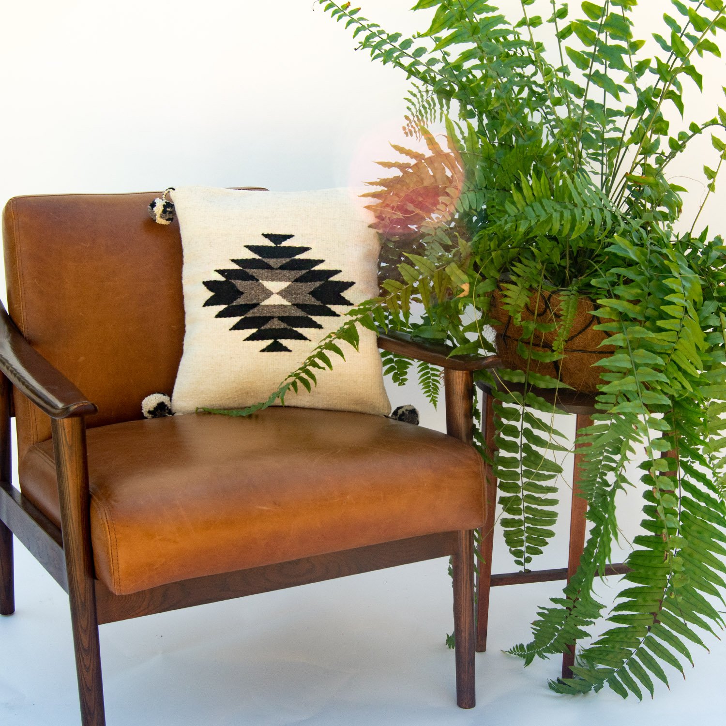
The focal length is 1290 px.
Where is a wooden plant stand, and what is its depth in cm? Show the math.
Position in the image: (576, 516)
Opposite edges: (483, 651), (550, 390)
Span in pixels = √((550 − 483)² + (651 − 390)²) = 269 px
True span ≈ 44.9 cm
Distance = focal length × true span ÷ span in pixels = 1290 × 44.9 ÷ 269 = 215.3 cm
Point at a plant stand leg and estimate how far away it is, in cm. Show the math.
Position in the image: (575, 529)
Opposite edges: (568, 677), (582, 414)
Span in pixels = √((582 − 568)² + (677 − 414)²) = 263 px
True span ≈ 42.4 cm
Distance = focal length × true span ÷ span in pixels = 1290 × 42.4 ÷ 263 = 208.0 cm
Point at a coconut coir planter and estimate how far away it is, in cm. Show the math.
Position in the image: (544, 341)
Opposite edges: (489, 310), (599, 360)
Span in pixels = √((599 − 489)² + (360 − 310)²) = 121 px
True span ≈ 18.7 cm
Distance = focal length × true span ÷ span in pixels = 1290 × 18.7 ÷ 121 = 199.4 cm
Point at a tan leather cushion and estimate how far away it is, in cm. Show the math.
Position in the image: (259, 491)
Opposite edges: (27, 495), (480, 477)
Span in pixels = √((480 − 27)² + (495 − 477)²) = 453 px
True span ≈ 66.0 cm
Distance = focal length × true span ÷ span in pixels = 1290 × 66.0 ÷ 453 = 187.9 cm
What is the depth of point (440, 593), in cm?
247.1
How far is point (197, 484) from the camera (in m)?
1.813
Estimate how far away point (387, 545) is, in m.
1.980
